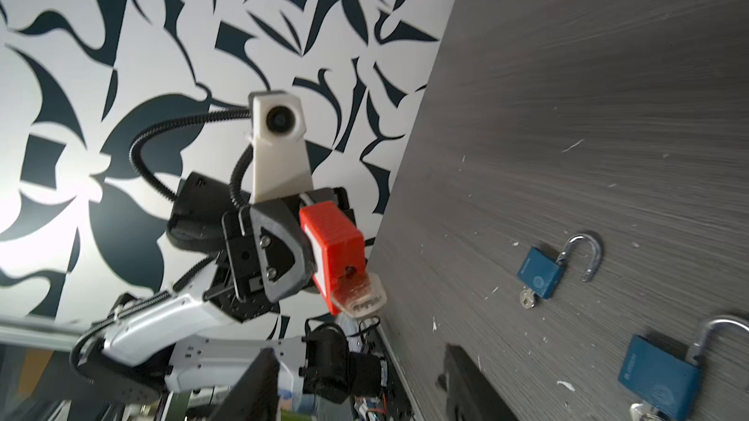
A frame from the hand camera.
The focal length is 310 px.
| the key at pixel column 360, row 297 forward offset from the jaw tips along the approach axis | 1.9 in. |
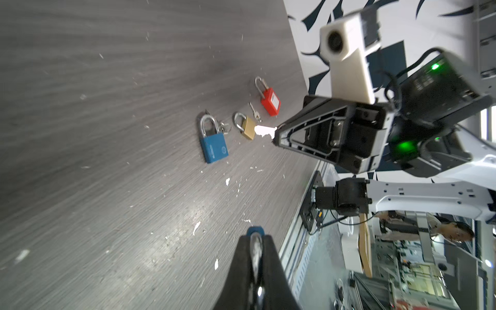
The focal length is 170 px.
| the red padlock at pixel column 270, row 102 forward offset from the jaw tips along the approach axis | 12.4 in. |
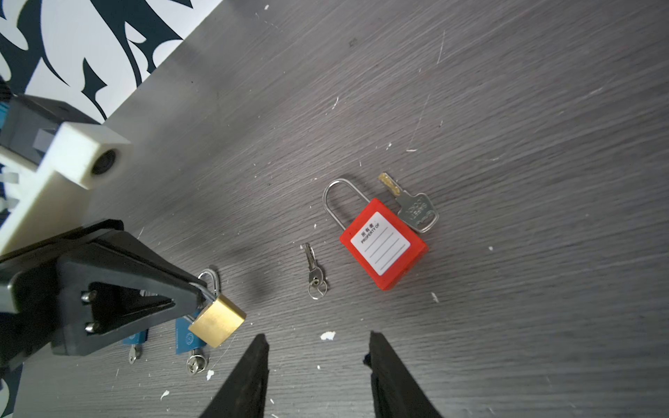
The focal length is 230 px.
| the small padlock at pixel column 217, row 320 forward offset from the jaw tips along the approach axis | 2.5 in. |
